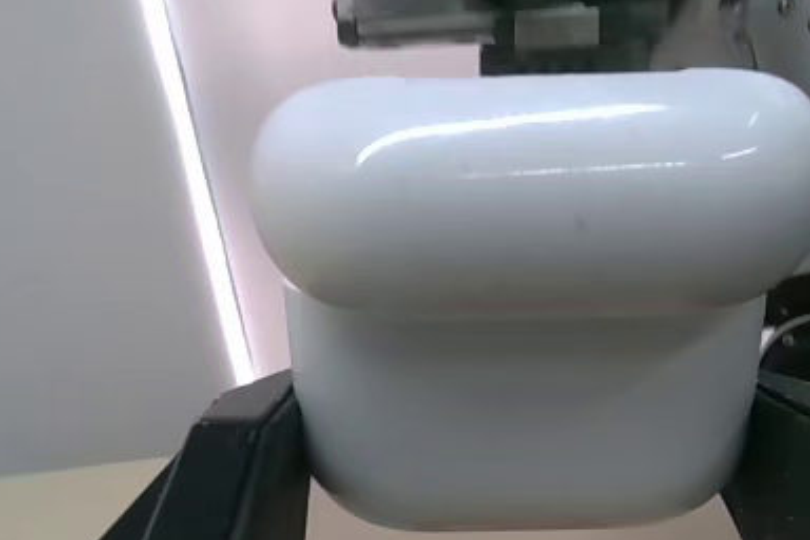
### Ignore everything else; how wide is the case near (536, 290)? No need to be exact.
5 cm.

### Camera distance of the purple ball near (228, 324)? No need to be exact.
No purple ball visible.

